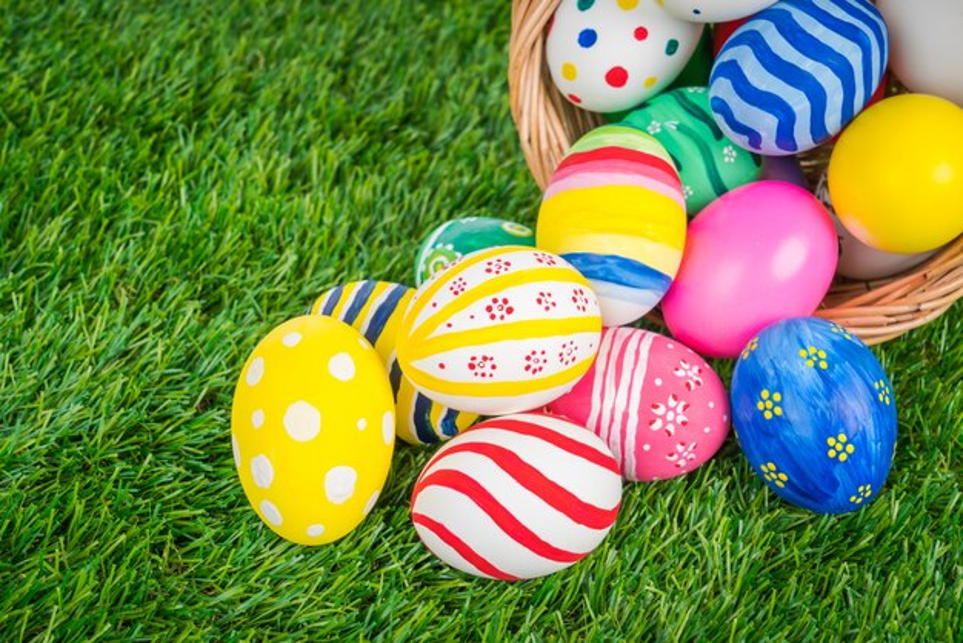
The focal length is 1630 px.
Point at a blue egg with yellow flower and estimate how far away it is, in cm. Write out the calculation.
Position in the image: (814, 414)
Edges: (777, 322), (853, 509)
Size in the image = sqrt((853 - 777)^2 + (509 - 322)^2) = 202 px
True size: about 5.3 cm
Depth = focal length * true size / size in the image = 1630 * 5.3 / 202 = 42.8 cm
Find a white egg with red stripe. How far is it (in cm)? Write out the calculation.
Position in the image: (517, 497)
Edges: (413, 519), (620, 476)
Size in the image = sqrt((620 - 413)^2 + (519 - 476)^2) = 211 px
True size: about 5.4 cm
Depth = focal length * true size / size in the image = 1630 * 5.4 / 211 = 41.7 cm
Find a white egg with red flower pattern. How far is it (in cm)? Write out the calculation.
Position in the image: (500, 331)
Edges: (399, 357), (597, 306)
Size in the image = sqrt((597 - 399)^2 + (357 - 306)^2) = 204 px
True size: about 5.3 cm
Depth = focal length * true size / size in the image = 1630 * 5.3 / 204 = 42.3 cm
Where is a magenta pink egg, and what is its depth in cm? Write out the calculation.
Position in the image: (751, 266)
Edges: (677, 337), (817, 200)
Size in the image = sqrt((817 - 677)^2 + (337 - 200)^2) = 196 px
True size: about 5.5 cm
Depth = focal length * true size / size in the image = 1630 * 5.5 / 196 = 45.7 cm
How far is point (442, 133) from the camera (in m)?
0.574
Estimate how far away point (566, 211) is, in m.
0.448
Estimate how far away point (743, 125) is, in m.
0.451
